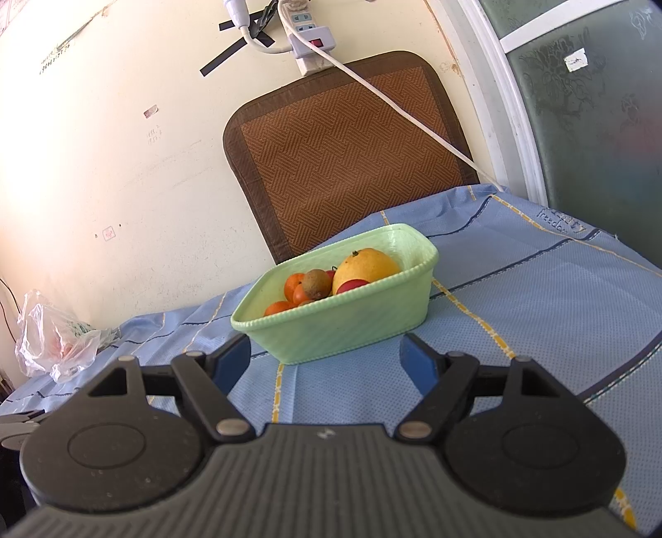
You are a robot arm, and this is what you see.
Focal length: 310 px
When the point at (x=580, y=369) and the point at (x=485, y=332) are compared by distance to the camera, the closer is the point at (x=580, y=369).
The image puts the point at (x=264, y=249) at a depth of 54 cm.
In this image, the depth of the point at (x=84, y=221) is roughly 51 cm.
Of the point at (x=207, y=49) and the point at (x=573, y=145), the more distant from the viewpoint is the point at (x=207, y=49).
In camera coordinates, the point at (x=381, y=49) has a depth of 43 cm.
